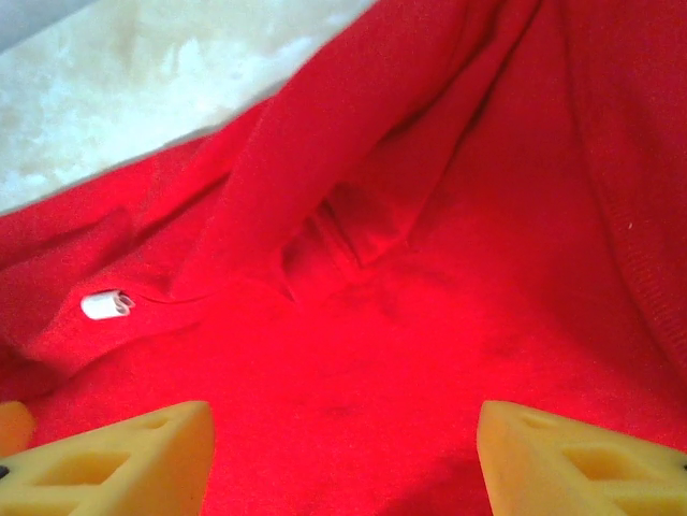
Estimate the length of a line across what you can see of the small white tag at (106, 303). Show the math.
Physical size ≈ 1.2 cm
Edges: (104, 291), (109, 319)
Apparent size = sqrt((109 - 104)^2 + (319 - 291)^2) = 28 px
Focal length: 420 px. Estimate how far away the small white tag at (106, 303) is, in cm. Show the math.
Depth = focal length * physical size / apparent size = 420 * 1.2 / 28 = 18.0 cm
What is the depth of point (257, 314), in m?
0.178
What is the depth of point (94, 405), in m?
0.210
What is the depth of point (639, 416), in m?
0.125
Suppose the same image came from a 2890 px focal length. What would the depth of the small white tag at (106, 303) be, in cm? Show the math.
Depth = focal length * physical size / apparent size = 2890 * 1.2 / 28 = 123.9 cm
